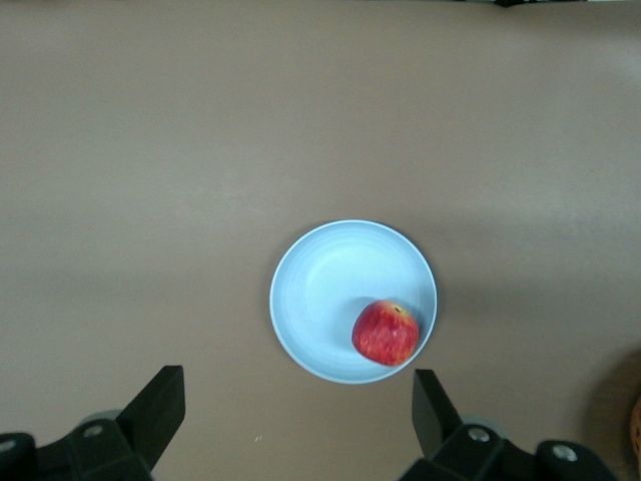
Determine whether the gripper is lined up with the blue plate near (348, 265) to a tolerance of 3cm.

no

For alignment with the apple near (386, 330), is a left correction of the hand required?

no

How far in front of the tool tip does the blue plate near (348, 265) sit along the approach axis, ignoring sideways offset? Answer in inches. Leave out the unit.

12.6

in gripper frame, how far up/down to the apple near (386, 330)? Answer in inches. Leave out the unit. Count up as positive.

-2.3

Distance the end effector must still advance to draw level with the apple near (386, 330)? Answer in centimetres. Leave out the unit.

27.3

